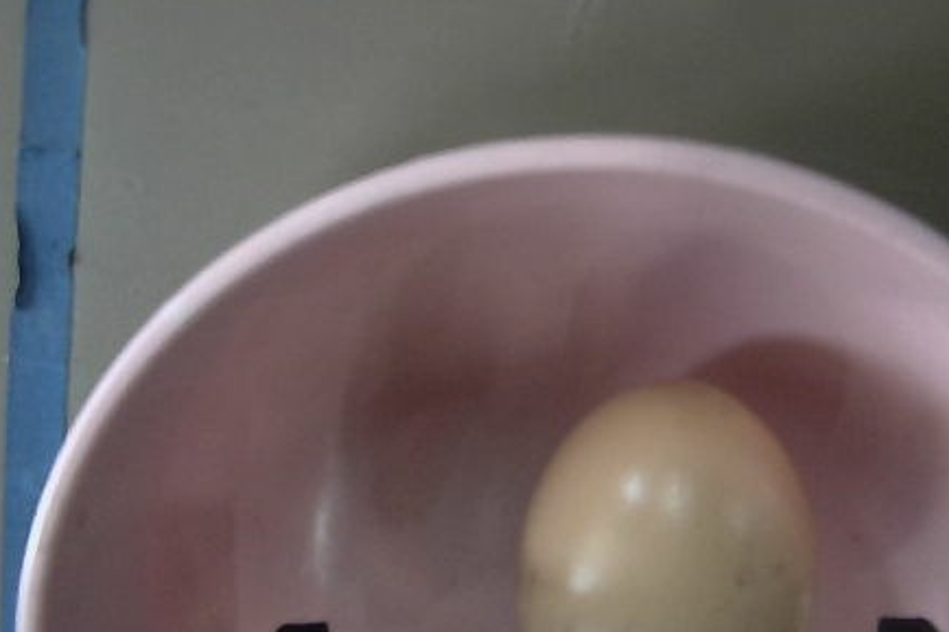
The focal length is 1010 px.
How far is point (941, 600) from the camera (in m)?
0.144
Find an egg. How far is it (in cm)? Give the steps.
Position in the image: (668, 563)
Edge pixels: (520, 574), (810, 588)
Size in the image = √((810 − 520)² + (588 − 574)²) = 290 px
Real size ≈ 3.9 cm
Distance from the camera = focal length × real size ÷ size in the image = 1010 × 3.9 ÷ 290 = 13.6 cm
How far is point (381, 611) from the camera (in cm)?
16.7
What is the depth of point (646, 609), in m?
0.129
